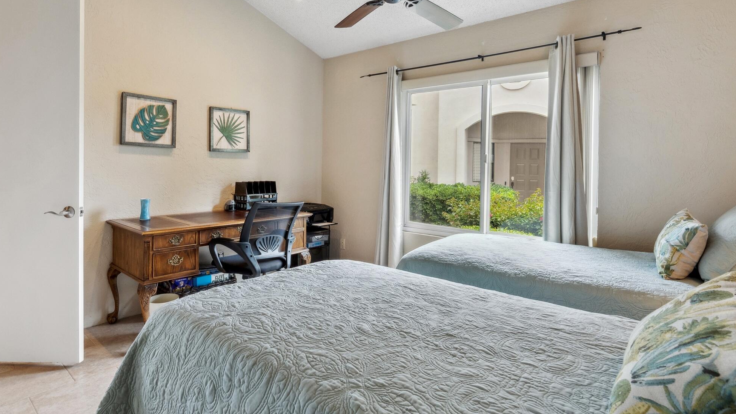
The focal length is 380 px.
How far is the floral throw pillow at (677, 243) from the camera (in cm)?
200.7
